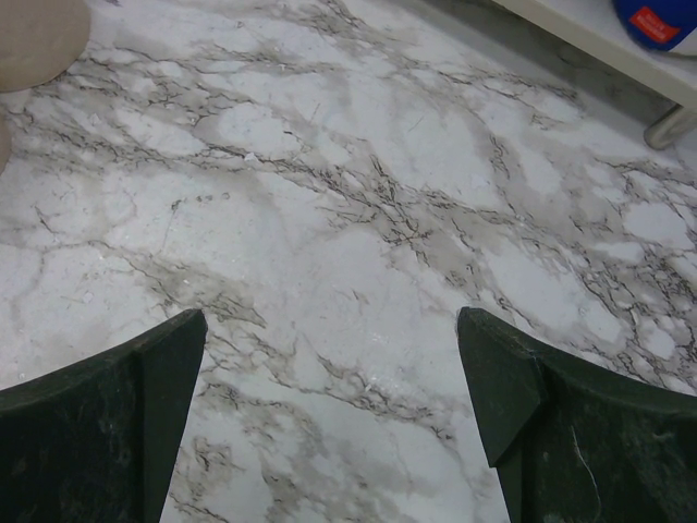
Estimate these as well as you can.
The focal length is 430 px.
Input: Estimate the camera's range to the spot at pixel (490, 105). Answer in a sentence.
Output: The z-distance from the camera to the spot at pixel (490, 105) is 36.4 centimeters.
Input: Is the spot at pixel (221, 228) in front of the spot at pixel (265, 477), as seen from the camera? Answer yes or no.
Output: no
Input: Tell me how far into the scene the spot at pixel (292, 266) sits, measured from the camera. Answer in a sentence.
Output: Seen from the camera, the spot at pixel (292, 266) lies at a depth of 30.1 centimeters.
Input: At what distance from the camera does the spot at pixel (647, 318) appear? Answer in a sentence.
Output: Looking through the camera, the spot at pixel (647, 318) is about 31.3 centimeters away.
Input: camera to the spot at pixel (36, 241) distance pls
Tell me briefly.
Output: The depth at the spot at pixel (36, 241) is 29.0 centimeters.
